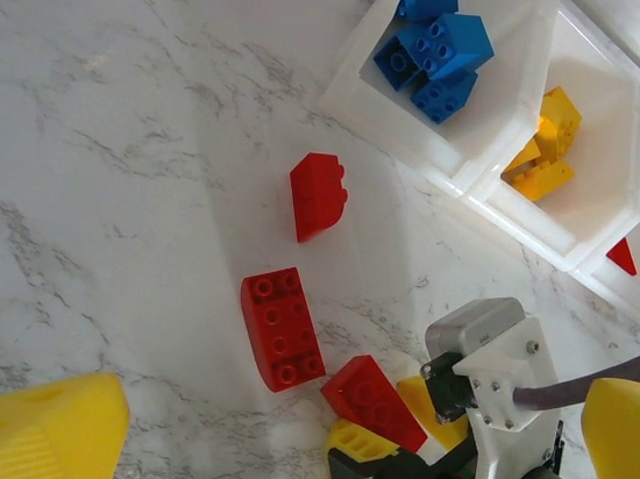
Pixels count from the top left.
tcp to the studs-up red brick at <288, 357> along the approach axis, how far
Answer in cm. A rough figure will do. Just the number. 12
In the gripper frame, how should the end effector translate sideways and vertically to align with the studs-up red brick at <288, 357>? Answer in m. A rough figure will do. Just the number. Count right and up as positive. -0.04, -0.10
